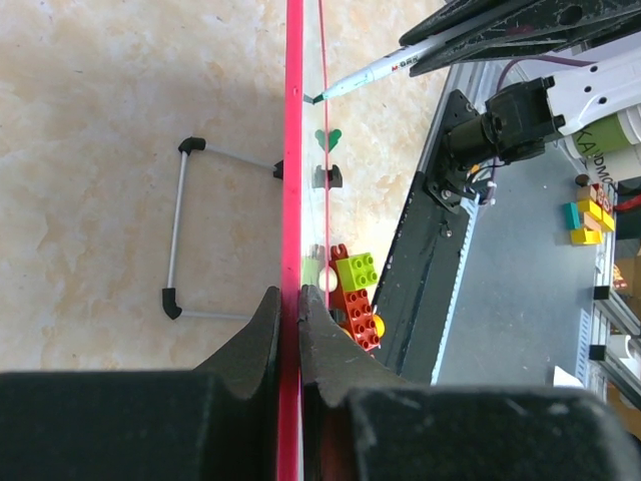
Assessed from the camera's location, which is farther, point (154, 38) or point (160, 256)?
point (154, 38)

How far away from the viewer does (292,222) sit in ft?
0.478

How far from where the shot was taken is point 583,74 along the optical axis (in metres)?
0.491

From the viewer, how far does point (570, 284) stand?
809 mm

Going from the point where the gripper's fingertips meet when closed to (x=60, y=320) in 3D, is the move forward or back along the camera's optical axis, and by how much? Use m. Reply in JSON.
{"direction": "forward", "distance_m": 0.142}

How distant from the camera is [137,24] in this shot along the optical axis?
364 mm

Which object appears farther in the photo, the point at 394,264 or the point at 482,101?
the point at 482,101

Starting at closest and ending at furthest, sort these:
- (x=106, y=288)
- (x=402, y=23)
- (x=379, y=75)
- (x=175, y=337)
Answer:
(x=379, y=75)
(x=106, y=288)
(x=175, y=337)
(x=402, y=23)

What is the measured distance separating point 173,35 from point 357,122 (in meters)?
0.231

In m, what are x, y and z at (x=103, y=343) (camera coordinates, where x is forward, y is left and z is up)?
(0.307, 0.160, -0.076)

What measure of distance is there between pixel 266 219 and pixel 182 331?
132mm

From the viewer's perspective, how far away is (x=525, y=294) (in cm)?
70.3

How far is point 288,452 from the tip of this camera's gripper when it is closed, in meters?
0.051

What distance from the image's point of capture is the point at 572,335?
780 mm

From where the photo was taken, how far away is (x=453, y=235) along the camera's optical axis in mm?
605

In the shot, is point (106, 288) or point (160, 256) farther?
point (160, 256)

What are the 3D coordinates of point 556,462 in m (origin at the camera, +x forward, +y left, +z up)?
(0.031, -0.016, -0.015)

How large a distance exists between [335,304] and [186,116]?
8.99 inches

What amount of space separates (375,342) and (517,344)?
33.0 cm

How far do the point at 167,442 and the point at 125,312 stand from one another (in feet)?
1.064

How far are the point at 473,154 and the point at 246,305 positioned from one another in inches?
15.21

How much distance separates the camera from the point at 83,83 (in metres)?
0.327

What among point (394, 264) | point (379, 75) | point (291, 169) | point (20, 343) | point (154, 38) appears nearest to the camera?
point (291, 169)

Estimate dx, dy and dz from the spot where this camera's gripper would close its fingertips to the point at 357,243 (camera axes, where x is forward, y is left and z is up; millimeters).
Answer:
(344, -50, 17)

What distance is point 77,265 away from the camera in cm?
30.4

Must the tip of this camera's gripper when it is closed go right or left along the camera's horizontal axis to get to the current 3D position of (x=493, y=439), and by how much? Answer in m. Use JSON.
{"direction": "right", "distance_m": 0.022}

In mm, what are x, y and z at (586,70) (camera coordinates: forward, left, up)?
(489, -290, 186)
